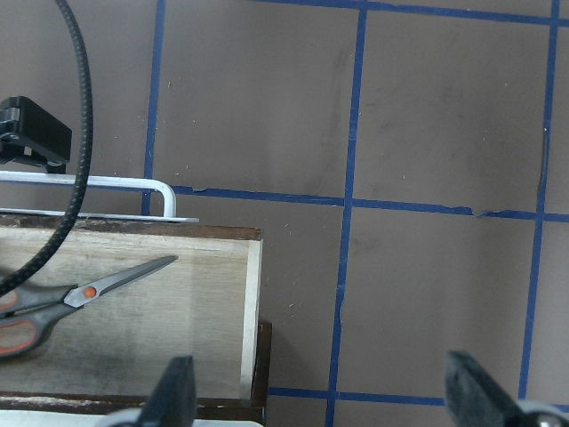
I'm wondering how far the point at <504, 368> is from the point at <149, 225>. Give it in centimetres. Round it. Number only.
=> 45
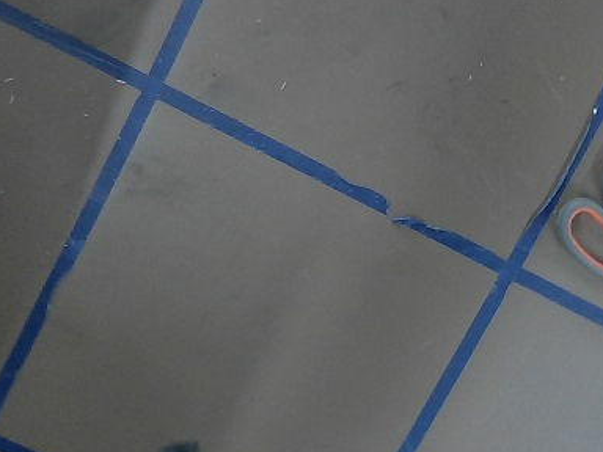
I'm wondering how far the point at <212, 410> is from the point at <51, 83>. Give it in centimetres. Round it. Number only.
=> 22
